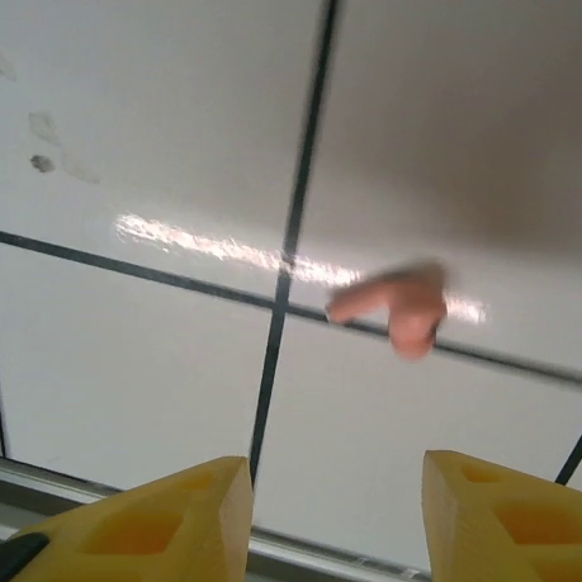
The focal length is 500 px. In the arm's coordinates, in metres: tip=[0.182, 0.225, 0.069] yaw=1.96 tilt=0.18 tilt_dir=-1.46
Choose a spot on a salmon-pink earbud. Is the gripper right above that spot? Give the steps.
Salmon-pink earbud: at (410, 293)
Where the gripper would land: (368, 331)
Offset right in the picture ≈ 0.012 m
Offset up in the picture ≈ 0.013 m
Picture right, in the arm's axes = (cos(yaw), sin(yaw)) = (cos(1.96), sin(1.96)) = (-0.379, 0.925)
Picture up, in the arm's axes = (-sin(yaw), cos(yaw)) = (-0.925, -0.379)
Move = offset right × picture right + offset up × picture up = 0.012 × (-0.379, 0.925) + 0.013 × (-0.925, -0.379) = (-0.017, 0.006) m
Goal = tip + move = (0.182, 0.225) + (-0.017, 0.006) = (0.165, 0.231) m
Length of the move = √((-0.017)² + 0.006²) = 0.018 m
Lined up (within 0.02 m)? 0.018 < 0.02, so yes
